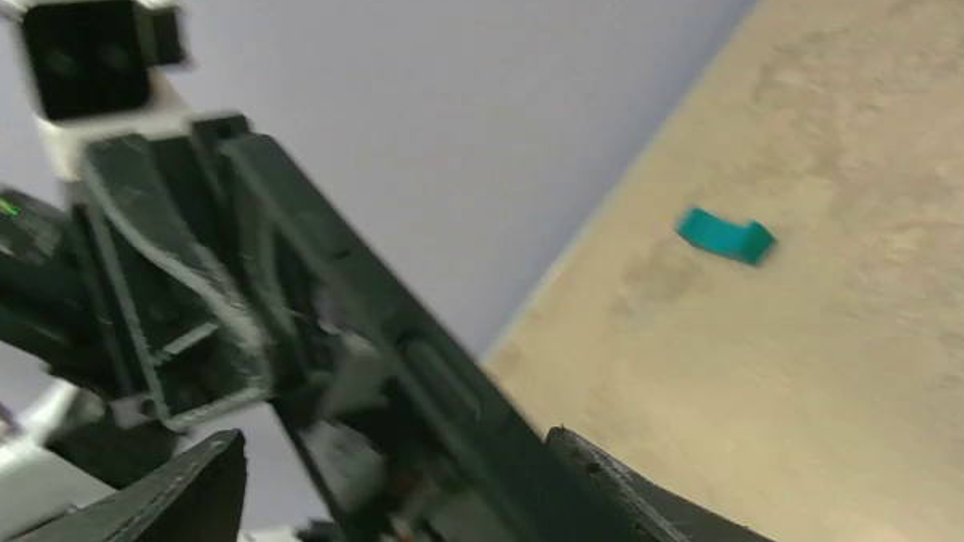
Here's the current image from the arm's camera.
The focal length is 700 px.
sideways offset of the small teal block seen at (735, 241) from fingertips (inches; use signs: + is right) = 9.8
end effector to the small teal block seen at (735, 241) axial (inches) = 12.8
